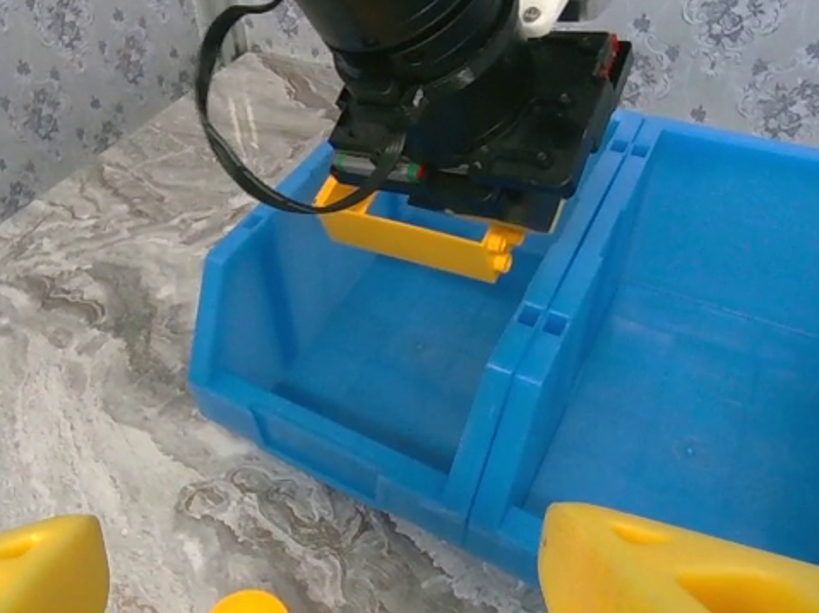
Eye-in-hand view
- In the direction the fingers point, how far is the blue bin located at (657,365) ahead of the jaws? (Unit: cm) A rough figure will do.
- 25cm.
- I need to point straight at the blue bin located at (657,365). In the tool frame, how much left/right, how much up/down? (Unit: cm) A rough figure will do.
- Right: 20cm / down: 13cm.
